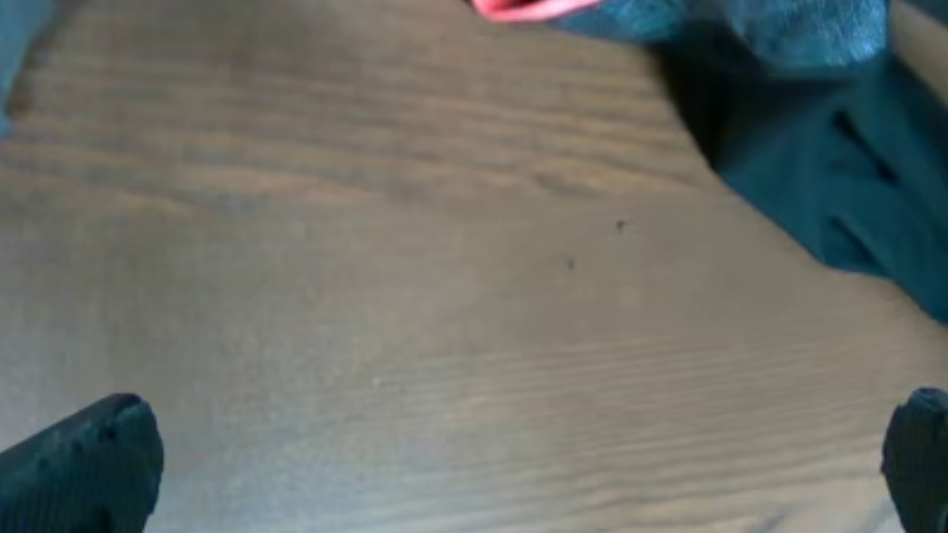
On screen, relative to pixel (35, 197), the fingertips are lower.
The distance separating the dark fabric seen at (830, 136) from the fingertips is 0.448 m.
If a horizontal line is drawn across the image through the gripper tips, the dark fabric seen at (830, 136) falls above it.
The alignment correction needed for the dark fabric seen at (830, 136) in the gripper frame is 0.195 m to the right and 0.132 m down.
